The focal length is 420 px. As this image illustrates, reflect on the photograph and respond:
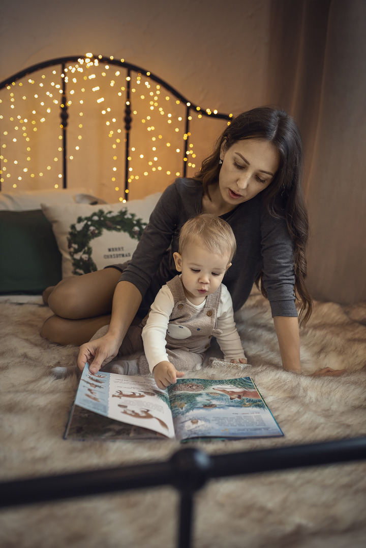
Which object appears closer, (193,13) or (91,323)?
(91,323)

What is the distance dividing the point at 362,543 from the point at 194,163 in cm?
187

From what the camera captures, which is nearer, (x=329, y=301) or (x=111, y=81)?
(x=329, y=301)

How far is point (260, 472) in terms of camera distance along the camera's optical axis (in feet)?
1.41

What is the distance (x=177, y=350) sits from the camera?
3.66 ft

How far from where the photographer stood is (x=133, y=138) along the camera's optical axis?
2064 millimetres

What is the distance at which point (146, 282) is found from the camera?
3.96 feet

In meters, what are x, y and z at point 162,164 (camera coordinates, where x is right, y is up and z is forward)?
(-0.10, 0.56, 2.12)

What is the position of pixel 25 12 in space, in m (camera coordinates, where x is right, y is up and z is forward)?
(-0.67, 1.12, 1.78)

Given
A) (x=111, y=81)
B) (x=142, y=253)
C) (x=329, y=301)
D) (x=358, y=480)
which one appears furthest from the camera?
(x=111, y=81)

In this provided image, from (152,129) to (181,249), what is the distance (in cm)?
120

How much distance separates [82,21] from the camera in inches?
72.7

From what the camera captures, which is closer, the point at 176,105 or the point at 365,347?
the point at 365,347

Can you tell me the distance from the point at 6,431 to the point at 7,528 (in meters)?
0.21

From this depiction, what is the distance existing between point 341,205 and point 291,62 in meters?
0.76

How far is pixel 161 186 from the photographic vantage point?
216 cm

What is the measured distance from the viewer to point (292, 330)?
43.3 inches

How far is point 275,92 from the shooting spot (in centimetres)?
193

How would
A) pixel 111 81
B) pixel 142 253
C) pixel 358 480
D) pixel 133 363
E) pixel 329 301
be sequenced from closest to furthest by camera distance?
pixel 358 480 < pixel 133 363 < pixel 142 253 < pixel 329 301 < pixel 111 81

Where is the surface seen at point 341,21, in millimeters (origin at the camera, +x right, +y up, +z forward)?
(566, 906, 1489)

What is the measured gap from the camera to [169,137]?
2094mm

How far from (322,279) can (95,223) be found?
3.00 ft

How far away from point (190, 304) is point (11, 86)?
140cm
